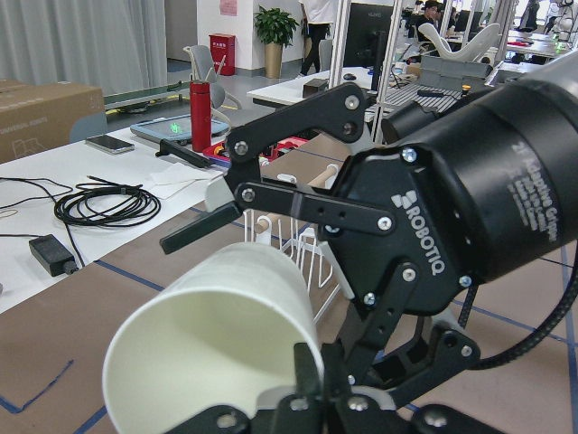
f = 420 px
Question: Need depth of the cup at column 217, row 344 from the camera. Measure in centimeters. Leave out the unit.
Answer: 21.2

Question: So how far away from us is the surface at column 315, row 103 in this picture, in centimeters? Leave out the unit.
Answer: 16.8

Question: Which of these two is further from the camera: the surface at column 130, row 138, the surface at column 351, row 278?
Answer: surface at column 130, row 138

